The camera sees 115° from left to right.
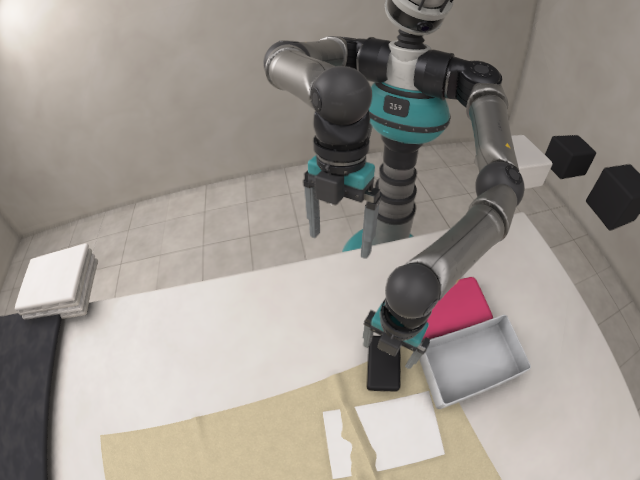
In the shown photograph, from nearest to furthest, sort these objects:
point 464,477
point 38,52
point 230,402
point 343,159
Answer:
point 343,159, point 464,477, point 230,402, point 38,52

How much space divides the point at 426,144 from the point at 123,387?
2.50 meters

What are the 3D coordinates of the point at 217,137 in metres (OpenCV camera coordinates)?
(-0.685, -0.685, 1.978)

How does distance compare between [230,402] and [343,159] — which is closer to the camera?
[343,159]

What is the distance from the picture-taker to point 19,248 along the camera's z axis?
1.98 m

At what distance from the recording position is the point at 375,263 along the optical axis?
790 millimetres

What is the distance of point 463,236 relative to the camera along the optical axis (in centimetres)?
39.7

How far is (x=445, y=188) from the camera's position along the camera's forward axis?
6.803 feet

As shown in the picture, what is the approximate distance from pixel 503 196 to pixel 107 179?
2429mm

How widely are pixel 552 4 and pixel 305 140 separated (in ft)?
7.04

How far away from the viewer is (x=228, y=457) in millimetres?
506

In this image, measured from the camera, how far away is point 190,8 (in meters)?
1.30

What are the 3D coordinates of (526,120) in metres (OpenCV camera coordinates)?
(1.712, -0.991, 2.124)

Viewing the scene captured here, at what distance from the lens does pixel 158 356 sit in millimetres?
649

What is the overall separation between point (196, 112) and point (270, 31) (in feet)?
2.25

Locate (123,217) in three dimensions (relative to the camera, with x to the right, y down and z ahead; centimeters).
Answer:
(-148.8, -17.0, 209.0)

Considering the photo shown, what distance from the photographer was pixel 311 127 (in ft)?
6.86

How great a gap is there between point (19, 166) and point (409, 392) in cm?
279.0

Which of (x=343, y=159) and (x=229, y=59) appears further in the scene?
(x=229, y=59)

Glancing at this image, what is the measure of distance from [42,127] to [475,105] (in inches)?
95.88

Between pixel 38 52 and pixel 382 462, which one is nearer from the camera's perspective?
pixel 382 462

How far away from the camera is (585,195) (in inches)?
66.89

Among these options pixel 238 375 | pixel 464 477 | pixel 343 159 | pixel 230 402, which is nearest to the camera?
pixel 343 159
